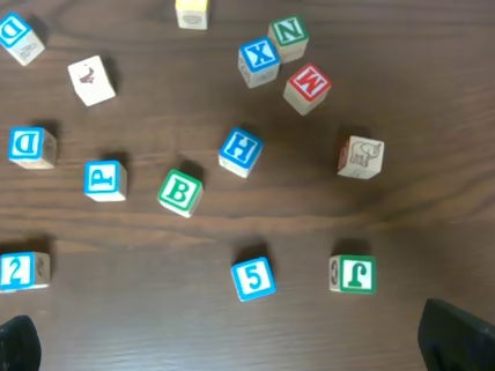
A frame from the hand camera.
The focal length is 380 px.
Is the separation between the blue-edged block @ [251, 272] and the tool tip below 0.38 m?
Yes
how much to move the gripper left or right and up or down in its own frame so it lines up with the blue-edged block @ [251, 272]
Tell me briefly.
Go 0.026 m to the right and 0.107 m down.
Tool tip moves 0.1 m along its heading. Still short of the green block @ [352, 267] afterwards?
Yes
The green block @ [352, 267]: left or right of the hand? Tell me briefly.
The answer is right.
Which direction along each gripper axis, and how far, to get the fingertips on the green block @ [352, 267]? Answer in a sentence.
Move the gripper 0.109 m to the right, 0.104 m down and 0.191 m forward.
